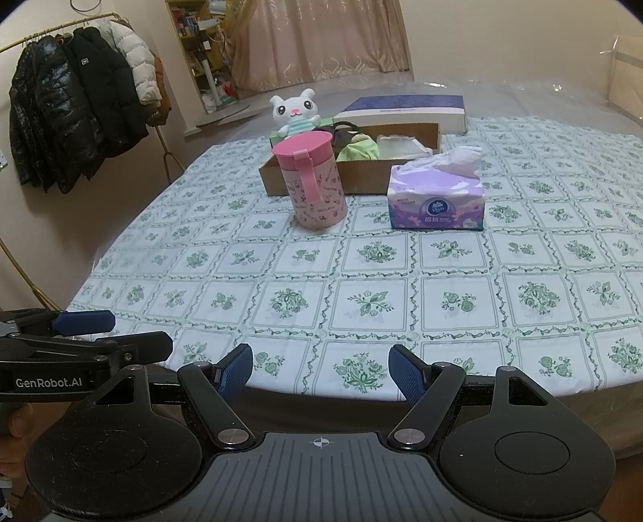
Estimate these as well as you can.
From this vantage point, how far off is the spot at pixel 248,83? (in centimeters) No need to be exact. 206 cm
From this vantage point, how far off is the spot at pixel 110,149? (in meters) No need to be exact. 0.91 m
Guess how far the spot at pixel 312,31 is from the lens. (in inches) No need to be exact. 66 in
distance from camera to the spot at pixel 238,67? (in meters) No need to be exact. 1.95 m
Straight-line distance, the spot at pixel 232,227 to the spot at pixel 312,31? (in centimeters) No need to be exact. 208 cm
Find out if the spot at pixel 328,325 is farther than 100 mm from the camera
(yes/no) Yes
